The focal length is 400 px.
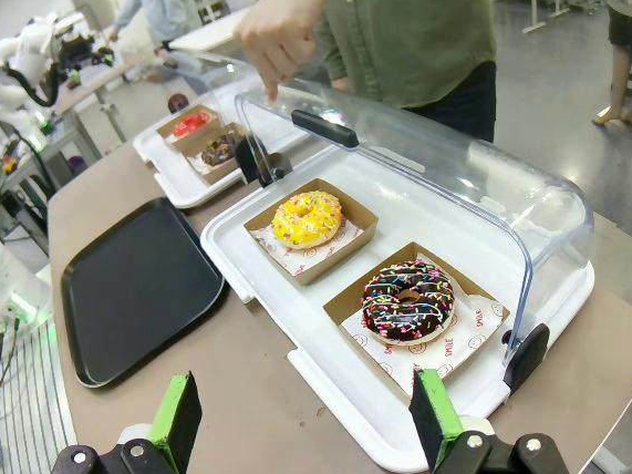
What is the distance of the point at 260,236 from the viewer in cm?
55.1

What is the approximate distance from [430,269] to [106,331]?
0.46 meters

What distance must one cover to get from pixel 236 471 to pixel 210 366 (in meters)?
0.13

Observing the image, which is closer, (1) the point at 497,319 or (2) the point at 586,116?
(1) the point at 497,319

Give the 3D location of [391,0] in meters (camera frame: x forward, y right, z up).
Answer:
(0.542, 0.112, 0.367)

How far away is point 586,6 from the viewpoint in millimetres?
2646

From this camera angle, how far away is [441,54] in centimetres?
58.2

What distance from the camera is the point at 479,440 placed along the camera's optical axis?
0.08 metres

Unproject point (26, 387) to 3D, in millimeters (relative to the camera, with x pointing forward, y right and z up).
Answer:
(676, -642, -318)

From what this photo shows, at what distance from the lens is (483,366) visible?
33.8 cm

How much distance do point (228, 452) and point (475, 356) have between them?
0.855 feet

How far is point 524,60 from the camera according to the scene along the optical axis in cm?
233.0

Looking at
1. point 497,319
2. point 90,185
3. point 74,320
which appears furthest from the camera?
point 90,185

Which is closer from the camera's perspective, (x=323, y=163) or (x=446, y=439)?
(x=446, y=439)

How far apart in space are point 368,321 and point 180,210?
41.7cm

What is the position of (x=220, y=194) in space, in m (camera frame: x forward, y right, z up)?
(0.681, -0.165, 0.074)

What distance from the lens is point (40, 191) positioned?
215.7cm

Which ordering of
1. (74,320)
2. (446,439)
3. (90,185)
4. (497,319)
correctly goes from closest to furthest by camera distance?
(446,439) < (497,319) < (74,320) < (90,185)

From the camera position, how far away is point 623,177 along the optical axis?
1.41 metres

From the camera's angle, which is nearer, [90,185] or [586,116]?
[90,185]

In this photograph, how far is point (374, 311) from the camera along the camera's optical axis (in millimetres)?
378

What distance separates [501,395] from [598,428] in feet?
0.34

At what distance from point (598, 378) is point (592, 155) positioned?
171.0cm
